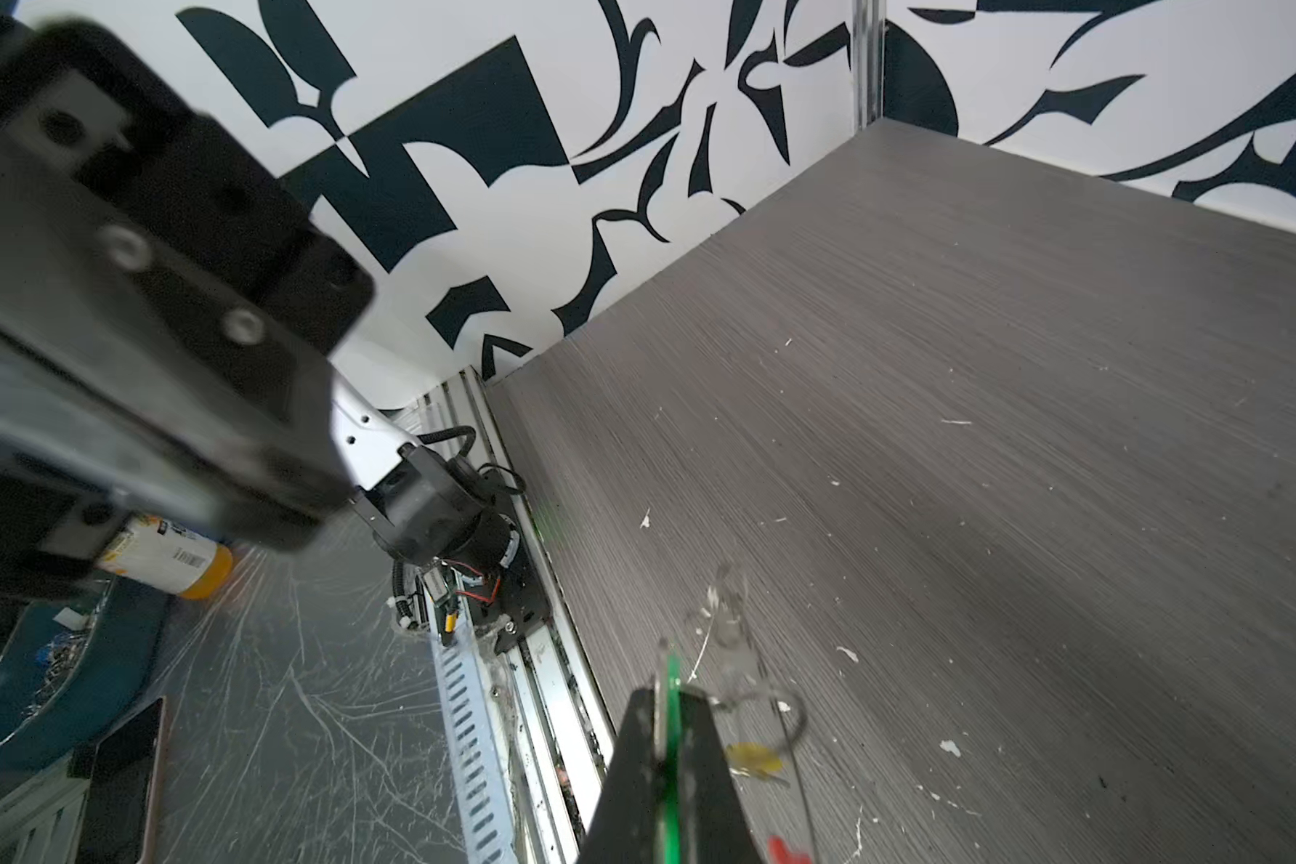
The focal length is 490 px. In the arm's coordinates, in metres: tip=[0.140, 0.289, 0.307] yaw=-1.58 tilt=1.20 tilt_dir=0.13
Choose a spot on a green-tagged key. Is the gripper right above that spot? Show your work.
Green-tagged key: at (669, 694)
Where the gripper would land: (660, 711)
Offset right in the image: about 0.004 m
Offset up in the image: about 0.002 m
Image right, in the arm's axes = (cos(yaw), sin(yaw)) = (cos(-1.58), sin(-1.58)) = (-0.009, -1.000)
Image up, in the arm's axes = (-sin(yaw), cos(yaw)) = (1.000, -0.009)
Move = offset right * image right + offset up * image up = 0.004 * (-0.009, -1.000) + 0.002 * (1.000, -0.009) = (0.002, -0.004) m
Target = tip + move = (0.140, 0.289) + (0.002, -0.004) = (0.142, 0.285) m
Distance to move = sqrt(0.002^2 + (-0.004)^2) = 0.004 m
Lined up (within 0.02 m)? 0.004 < 0.02, so yes
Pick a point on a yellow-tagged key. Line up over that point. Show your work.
Yellow-tagged key: at (754, 759)
Where the gripper would land: (660, 711)
Offset right in the image: about -0.035 m (measured parallel to the ground, though from here the point appears right of the landing spot)
Offset up in the image: about 0.037 m (measured parallel to the ground, though from here the point appears below the landing spot)
Image right, in the arm's axes = (cos(yaw), sin(yaw)) = (cos(-1.58), sin(-1.58)) = (-0.009, -1.000)
Image up, in the arm's axes = (-sin(yaw), cos(yaw)) = (1.000, -0.009)
Move = offset right * image right + offset up * image up = -0.035 * (-0.009, -1.000) + 0.037 * (1.000, -0.009) = (0.037, 0.035) m
Target = tip + move = (0.140, 0.289) + (0.037, 0.035) = (0.177, 0.324) m
Distance to move = sqrt(0.037^2 + 0.035^2) = 0.051 m
Lined up before the move (within 0.02 m)? 0.051 >= 0.02, so no
